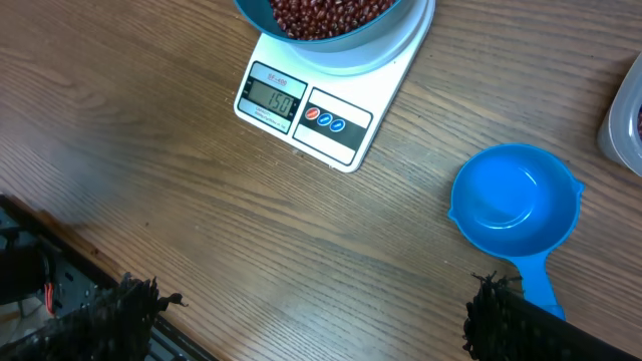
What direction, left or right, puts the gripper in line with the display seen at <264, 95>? left
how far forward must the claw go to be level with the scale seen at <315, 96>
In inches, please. 10 in
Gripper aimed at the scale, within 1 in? yes
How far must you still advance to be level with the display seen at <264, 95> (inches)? 11 in
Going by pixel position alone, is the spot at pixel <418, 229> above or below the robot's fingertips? above
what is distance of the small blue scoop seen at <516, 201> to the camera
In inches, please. 11 in
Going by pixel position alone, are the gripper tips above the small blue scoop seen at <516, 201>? no
